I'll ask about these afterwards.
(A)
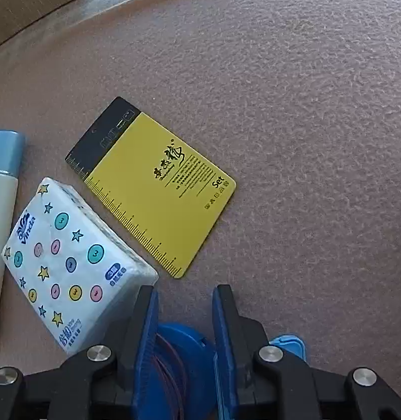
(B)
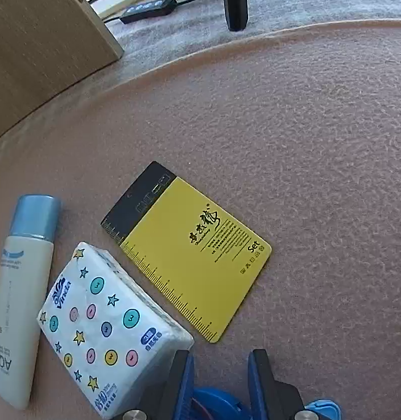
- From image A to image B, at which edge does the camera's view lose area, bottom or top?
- Bottom.
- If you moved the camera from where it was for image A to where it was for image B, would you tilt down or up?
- Up.
